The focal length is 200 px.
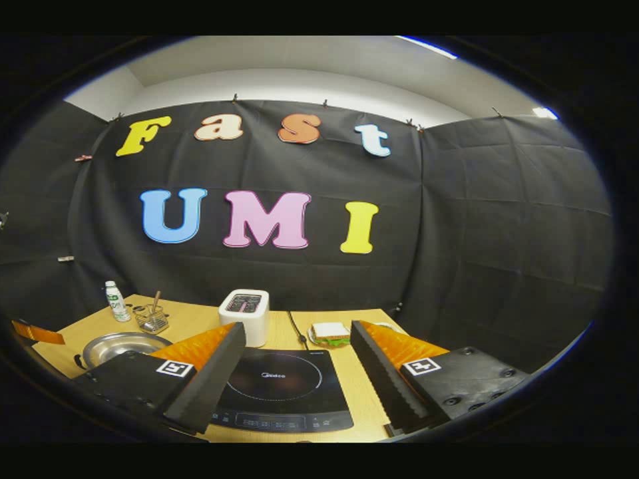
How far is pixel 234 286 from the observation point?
31.38 inches

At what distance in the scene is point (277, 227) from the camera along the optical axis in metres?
0.803

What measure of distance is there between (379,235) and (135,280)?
4.119 feet

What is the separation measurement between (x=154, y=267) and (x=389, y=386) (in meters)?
1.026

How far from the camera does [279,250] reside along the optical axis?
2.678ft

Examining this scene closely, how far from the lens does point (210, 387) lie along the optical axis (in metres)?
0.054

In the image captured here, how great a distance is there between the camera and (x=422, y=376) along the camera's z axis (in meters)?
0.053

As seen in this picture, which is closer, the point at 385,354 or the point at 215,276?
the point at 385,354

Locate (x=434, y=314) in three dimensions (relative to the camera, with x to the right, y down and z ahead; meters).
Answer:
(0.588, 0.395, 0.796)

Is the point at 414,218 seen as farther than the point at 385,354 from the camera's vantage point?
Yes

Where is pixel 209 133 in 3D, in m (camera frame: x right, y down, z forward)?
(-0.470, -0.567, 0.673)

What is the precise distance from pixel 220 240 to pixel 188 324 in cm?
41.1

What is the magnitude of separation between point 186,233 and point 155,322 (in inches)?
17.87

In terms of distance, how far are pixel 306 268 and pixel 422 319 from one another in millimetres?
676

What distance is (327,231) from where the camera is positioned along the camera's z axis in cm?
84.8

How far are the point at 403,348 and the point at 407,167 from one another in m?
1.027

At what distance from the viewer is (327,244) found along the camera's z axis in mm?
857

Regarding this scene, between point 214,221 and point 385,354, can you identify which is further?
point 214,221

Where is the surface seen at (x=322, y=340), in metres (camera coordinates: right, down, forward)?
(0.017, 0.335, 0.526)

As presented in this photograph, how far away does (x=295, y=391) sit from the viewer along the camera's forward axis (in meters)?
0.294

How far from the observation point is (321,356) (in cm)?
44.7
